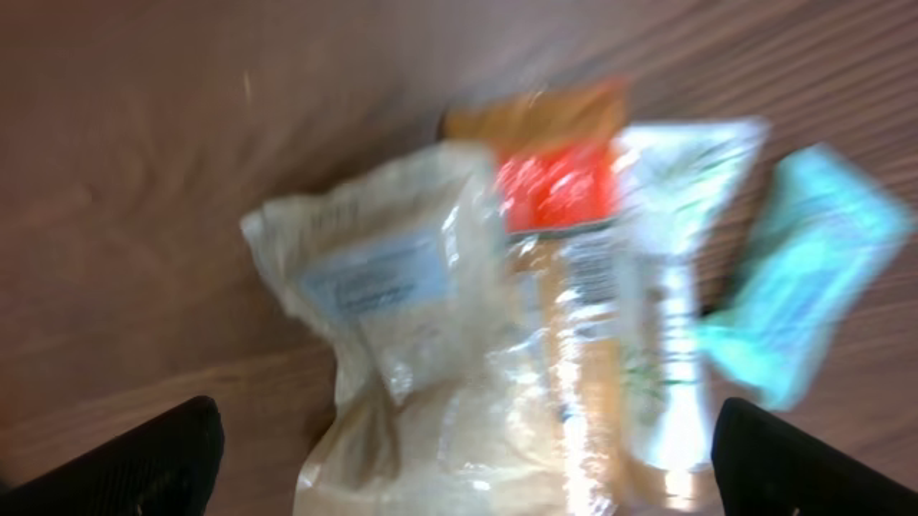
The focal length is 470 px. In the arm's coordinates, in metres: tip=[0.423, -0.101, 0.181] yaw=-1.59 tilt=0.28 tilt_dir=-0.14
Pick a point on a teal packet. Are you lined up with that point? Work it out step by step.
Teal packet: at (834, 228)
Where the gripper would land: (449, 277)
Gap right in the picture ~ 0.204 m
Gap up in the picture ~ 0.026 m
Picture right, in the arm's axes = (cos(yaw), sin(yaw)) = (cos(-1.59), sin(-1.59)) = (-0.019, -1.000)
Picture up, in the arm's axes = (-sin(yaw), cos(yaw)) = (1.000, -0.019)
Move = gap right * picture right + gap up * picture up = 0.204 * (-0.019, -1.000) + 0.026 * (1.000, -0.019) = (0.022, -0.204) m
Target = tip + move = (0.423, -0.101) + (0.022, -0.204) = (0.445, -0.305) m
Distance to move = sqrt(0.022**2 + (-0.204)**2) = 0.205 m
Lined up (within 0.02 m)? 0.205 >= 0.02, so no
